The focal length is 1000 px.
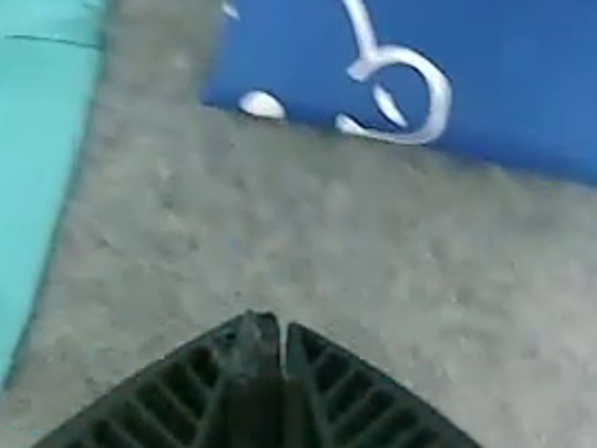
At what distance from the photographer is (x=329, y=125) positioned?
26.3cm

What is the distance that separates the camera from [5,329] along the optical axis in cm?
27.1

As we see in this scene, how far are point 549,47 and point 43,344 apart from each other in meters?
0.156

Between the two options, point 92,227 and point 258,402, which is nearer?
point 258,402

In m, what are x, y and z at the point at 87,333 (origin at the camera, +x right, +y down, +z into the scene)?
(-0.057, 0.029, 0.274)

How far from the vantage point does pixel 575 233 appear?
11.40 inches

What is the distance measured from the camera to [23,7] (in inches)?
10.44

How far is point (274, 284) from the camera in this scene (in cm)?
27.9

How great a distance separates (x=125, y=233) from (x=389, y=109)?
7.9 cm

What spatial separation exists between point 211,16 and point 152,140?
38 millimetres

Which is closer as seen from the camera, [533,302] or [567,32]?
[567,32]

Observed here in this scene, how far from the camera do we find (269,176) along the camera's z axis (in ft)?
0.908

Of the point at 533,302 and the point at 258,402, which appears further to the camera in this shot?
the point at 533,302

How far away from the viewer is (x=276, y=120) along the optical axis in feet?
0.905

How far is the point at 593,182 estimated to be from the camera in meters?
0.270

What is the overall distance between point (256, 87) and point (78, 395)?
96mm

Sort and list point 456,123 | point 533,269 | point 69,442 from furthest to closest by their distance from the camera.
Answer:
1. point 533,269
2. point 456,123
3. point 69,442

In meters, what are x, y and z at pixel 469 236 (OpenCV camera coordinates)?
(0.049, 0.004, 0.286)

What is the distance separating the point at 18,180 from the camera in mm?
269

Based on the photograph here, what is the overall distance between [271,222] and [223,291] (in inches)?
0.91

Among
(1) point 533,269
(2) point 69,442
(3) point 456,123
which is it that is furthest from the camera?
(1) point 533,269

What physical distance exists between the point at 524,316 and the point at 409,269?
0.037 metres

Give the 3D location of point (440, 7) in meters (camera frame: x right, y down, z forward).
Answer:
(0.037, -0.056, 0.257)
